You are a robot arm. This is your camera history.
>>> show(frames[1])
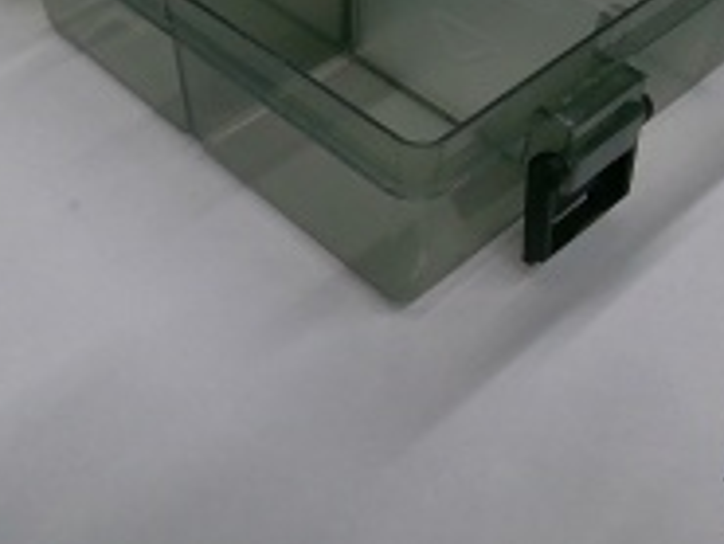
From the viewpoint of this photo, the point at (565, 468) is 144 millimetres away.
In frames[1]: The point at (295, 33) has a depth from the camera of 190 millimetres.
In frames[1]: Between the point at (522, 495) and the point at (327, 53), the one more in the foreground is the point at (522, 495).
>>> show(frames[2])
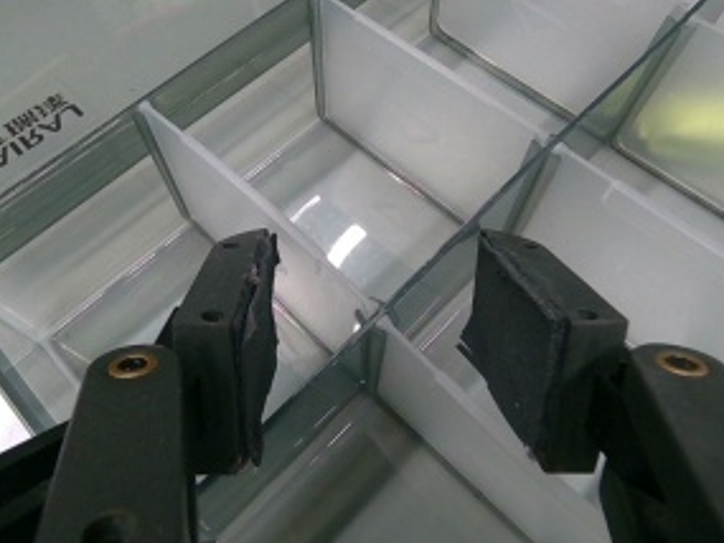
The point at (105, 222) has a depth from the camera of 143 millimetres.
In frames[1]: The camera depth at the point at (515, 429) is 148 millimetres.
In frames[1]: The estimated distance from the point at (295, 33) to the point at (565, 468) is 108 millimetres.
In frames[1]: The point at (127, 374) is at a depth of 152 millimetres.
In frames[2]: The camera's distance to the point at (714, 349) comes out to 110 millimetres.
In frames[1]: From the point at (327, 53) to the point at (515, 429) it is 101 millimetres.
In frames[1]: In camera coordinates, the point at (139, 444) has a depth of 143 millimetres.
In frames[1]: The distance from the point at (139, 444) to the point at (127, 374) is 15 millimetres.
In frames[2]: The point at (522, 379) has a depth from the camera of 75 millimetres.
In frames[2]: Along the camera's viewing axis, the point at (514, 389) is 78 millimetres out.
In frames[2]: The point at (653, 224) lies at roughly 100 millimetres from the camera.
